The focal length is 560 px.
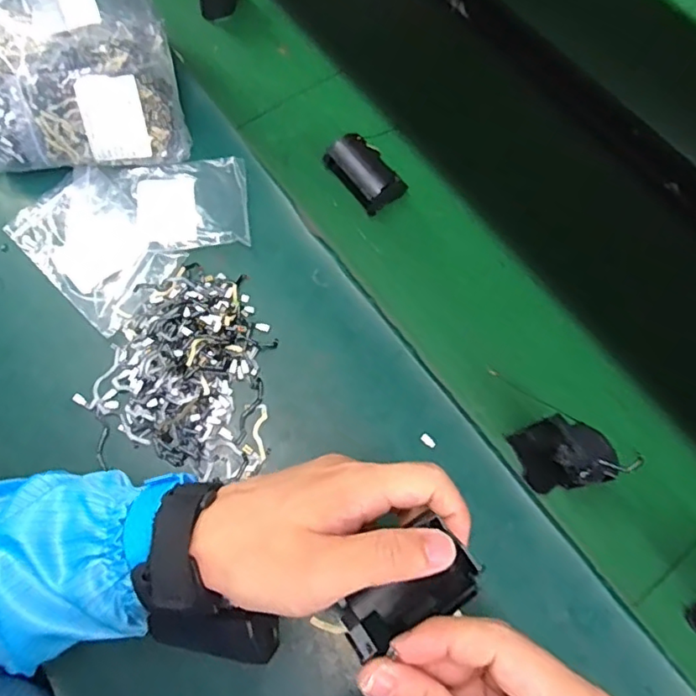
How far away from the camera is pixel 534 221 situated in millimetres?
610

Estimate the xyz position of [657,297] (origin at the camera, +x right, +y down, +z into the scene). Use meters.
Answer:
(0.293, -0.052, 0.576)

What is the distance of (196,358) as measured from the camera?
0.427 m

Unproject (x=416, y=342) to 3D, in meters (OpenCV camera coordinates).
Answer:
(0.052, -0.007, 0.470)

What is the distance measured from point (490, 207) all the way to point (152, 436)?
0.427 metres

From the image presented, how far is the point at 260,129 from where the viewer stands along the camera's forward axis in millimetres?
520

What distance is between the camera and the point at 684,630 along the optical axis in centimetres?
43.5

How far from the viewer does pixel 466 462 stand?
440 millimetres

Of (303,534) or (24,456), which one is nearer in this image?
(303,534)

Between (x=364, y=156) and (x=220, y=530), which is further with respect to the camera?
(x=364, y=156)

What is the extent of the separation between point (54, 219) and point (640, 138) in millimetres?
552

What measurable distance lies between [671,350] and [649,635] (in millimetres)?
268

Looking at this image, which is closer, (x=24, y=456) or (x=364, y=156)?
(x=24, y=456)

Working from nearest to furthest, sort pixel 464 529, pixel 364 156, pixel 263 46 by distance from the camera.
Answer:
pixel 464 529 < pixel 364 156 < pixel 263 46

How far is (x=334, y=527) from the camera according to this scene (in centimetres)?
27.9

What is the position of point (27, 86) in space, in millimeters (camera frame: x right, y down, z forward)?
(-257, -209, 406)

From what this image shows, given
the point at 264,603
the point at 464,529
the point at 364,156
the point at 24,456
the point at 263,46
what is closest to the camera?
the point at 264,603

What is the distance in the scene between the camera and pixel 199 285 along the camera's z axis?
1.487 feet

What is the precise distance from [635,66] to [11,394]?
76.0 centimetres

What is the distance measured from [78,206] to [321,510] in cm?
34.8

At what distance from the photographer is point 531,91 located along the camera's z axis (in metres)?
0.592

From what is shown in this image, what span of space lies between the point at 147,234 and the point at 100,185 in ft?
0.217

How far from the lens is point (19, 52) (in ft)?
1.314
